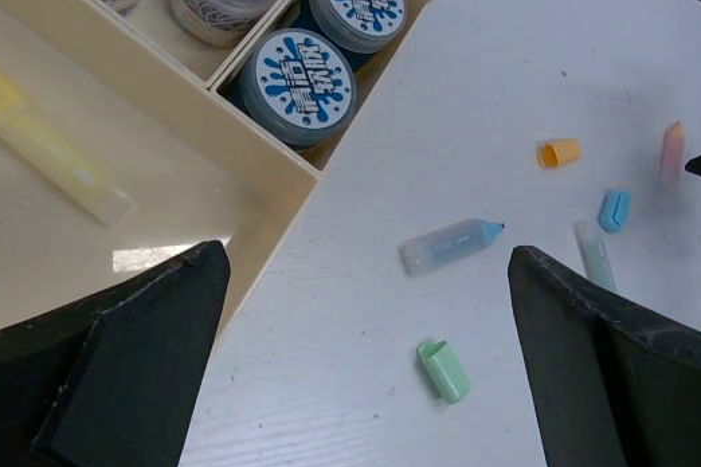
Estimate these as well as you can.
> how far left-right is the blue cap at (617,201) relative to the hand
right 0.237 meters
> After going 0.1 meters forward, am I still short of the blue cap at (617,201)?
yep
